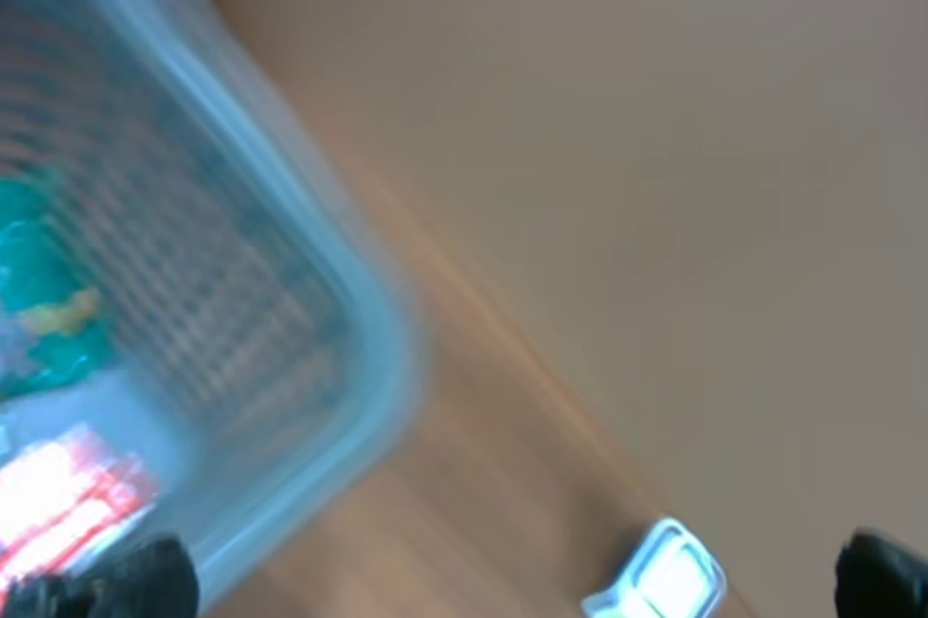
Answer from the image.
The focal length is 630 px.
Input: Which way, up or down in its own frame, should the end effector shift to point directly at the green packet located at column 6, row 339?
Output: To aim directly at the green packet located at column 6, row 339, the end effector must shift, in its own frame, down.
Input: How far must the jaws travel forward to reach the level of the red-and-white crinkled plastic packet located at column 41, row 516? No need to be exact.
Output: 0.23 metres from the fingertips.
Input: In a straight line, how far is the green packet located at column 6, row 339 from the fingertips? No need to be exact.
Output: My estimate: 0.45 metres.
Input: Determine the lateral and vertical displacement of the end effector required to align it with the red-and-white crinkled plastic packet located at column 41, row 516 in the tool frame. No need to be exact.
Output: Move the gripper 0.30 metres to the left and 0.19 metres down.
